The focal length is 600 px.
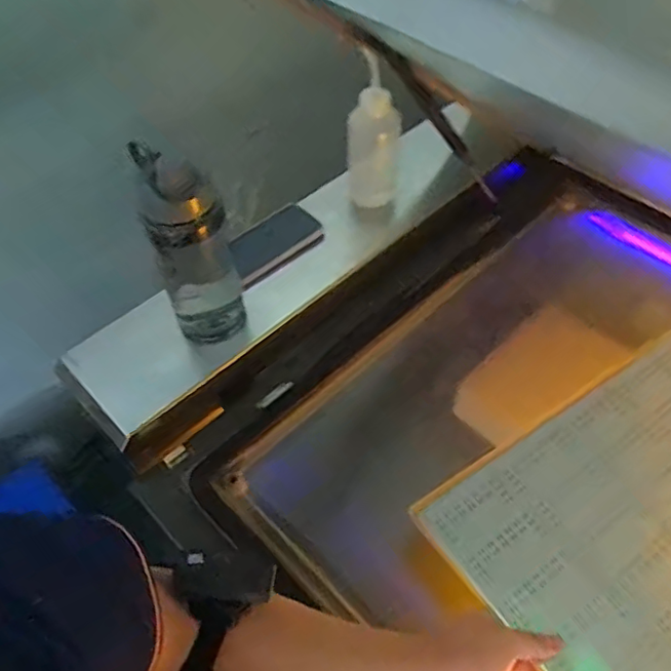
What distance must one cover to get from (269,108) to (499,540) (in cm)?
57.2

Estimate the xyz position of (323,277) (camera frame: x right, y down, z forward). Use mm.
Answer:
(-16, -78, 810)

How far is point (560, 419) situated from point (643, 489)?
0.109 meters

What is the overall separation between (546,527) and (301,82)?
581mm

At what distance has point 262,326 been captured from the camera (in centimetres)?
75.8

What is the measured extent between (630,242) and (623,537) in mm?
550

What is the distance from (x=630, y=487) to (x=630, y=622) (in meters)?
0.144

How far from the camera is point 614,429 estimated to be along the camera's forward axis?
0.690 metres

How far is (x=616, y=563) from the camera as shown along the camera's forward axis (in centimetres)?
58.1

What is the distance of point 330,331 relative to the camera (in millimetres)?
797

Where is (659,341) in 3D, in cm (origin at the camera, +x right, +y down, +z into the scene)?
(41.6, 0.7, 77.3)

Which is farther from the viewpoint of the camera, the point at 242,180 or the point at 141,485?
the point at 242,180

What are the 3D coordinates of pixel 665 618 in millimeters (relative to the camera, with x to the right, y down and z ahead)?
(301, 258, 549)

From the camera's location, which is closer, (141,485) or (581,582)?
(581,582)

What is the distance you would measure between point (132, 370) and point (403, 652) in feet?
1.455

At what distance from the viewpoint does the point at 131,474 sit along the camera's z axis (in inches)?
27.35

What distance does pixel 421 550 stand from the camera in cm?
69.0

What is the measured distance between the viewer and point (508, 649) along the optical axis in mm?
500

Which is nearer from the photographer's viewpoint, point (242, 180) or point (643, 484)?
point (643, 484)

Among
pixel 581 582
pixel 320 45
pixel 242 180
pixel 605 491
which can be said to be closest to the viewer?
pixel 581 582

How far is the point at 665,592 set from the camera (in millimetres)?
565

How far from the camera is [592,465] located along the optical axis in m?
0.657

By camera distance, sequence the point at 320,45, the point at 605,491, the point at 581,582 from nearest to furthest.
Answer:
the point at 581,582 < the point at 605,491 < the point at 320,45
